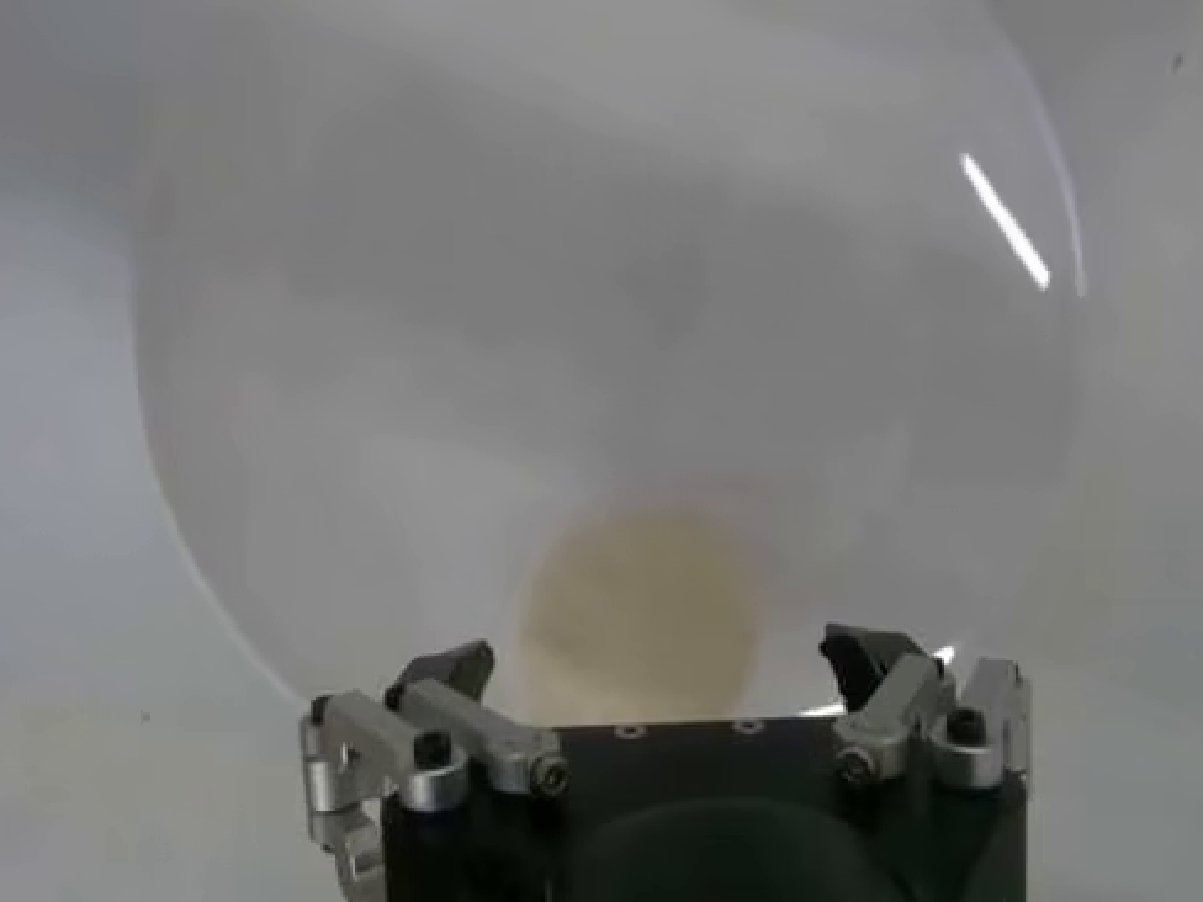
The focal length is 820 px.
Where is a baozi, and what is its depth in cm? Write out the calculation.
Position in the image: (642, 607)
Opposite edges: (522, 619), (754, 613)
Size in the image = sqrt((754 - 522)^2 + (619 - 613)^2) = 232 px
True size: about 8.4 cm
Depth = focal length * true size / size in the image = 820 * 8.4 / 232 = 29.7 cm
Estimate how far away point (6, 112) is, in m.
0.246
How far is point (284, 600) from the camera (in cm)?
27.3
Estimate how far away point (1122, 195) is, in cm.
31.4
